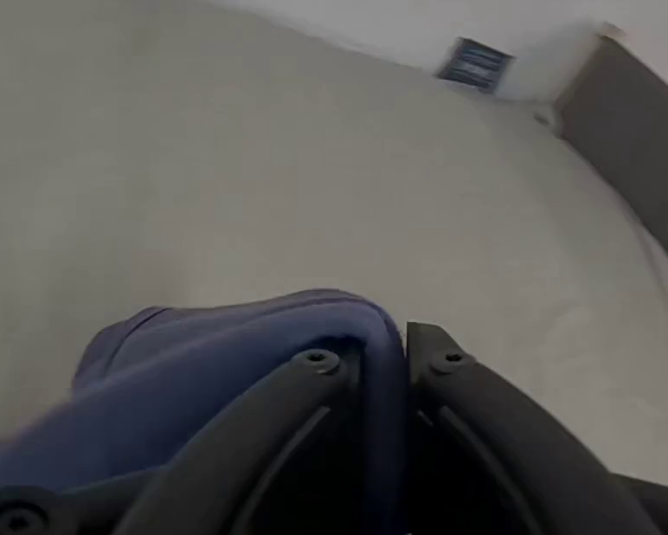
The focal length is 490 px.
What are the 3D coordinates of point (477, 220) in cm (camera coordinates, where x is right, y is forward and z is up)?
(22.9, 77.3, 7.0)

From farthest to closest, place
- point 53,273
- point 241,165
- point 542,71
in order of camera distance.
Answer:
point 542,71 > point 241,165 > point 53,273

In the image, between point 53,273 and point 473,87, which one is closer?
point 53,273

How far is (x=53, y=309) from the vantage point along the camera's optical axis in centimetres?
39.6

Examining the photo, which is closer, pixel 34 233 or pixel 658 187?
pixel 34 233

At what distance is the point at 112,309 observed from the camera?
0.427 meters

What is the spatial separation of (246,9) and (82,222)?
0.721m

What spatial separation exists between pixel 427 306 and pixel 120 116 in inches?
17.69

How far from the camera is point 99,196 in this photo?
0.488 metres

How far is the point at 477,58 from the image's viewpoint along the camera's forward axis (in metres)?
1.168

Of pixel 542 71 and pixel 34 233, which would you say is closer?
pixel 34 233

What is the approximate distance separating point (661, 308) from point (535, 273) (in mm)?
307

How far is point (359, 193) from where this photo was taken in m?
0.692

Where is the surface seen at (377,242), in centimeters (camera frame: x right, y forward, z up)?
(5.6, 64.2, 3.1)

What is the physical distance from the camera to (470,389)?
0.089 metres

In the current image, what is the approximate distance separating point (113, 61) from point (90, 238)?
32.5cm

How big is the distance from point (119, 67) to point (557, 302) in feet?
2.405

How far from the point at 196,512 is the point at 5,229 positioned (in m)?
0.455

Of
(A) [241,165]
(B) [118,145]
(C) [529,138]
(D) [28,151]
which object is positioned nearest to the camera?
(D) [28,151]

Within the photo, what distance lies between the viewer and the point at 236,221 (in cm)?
55.9

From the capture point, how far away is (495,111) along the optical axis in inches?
44.82

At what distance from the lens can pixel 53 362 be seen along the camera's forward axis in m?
0.372

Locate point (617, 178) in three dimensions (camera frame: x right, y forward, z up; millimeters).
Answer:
(674, 1039, 177)
